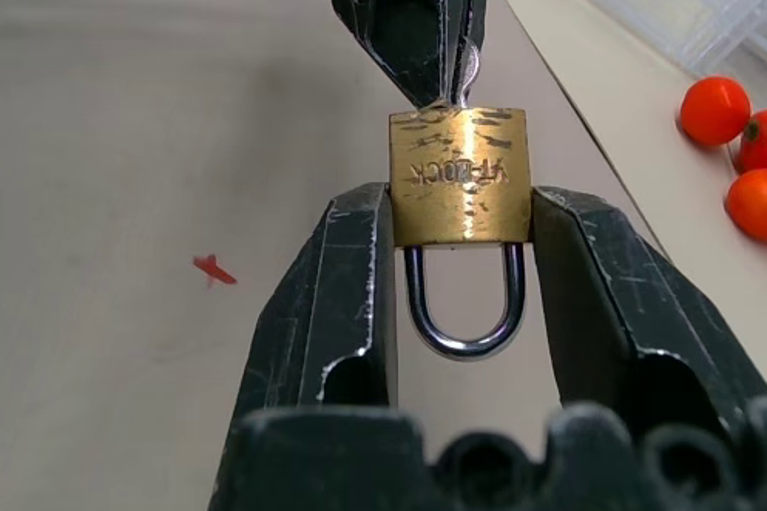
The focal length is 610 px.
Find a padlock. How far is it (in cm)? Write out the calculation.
Pixel: (459, 161)
Edge pixels: (460, 108), (460, 358)
Span in pixels = 358 - 108 = 250 px
Physical span ≈ 4.4 cm
Depth = focal length · physical span / span in pixels = 610 · 4.4 / 250 = 10.7 cm
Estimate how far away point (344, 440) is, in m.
0.056
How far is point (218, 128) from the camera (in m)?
0.245
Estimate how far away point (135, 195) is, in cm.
21.3
